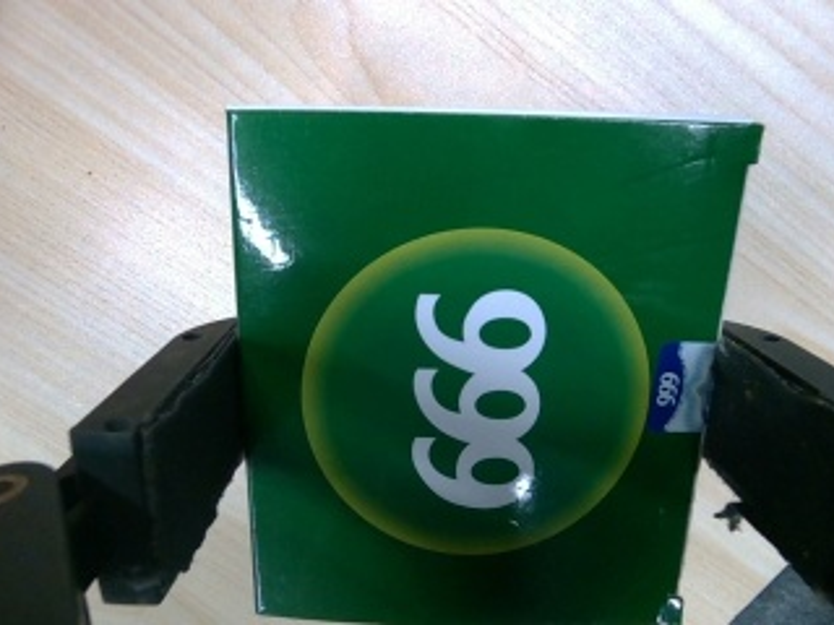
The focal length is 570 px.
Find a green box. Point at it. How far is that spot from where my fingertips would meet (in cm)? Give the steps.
Where the fingertips would meet: pixel (463, 345), depth ≈ 11.2 cm
Green box: pixel (483, 253), depth ≈ 8.0 cm
Ahead = object depth − fingertip depth = 8.0 − 11.2 = -3.2 cm
Right of the fingertips ≈ 0.0 cm
Down from the fingertips ≈ -1.5 cm
Distance = √(ahead² + right² + down²) = √((-3.2)² + 0.0² + (-1.5)²) = 3.5 cm
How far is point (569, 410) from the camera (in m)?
0.086
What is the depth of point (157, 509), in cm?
6.5
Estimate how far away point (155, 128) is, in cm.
14.9
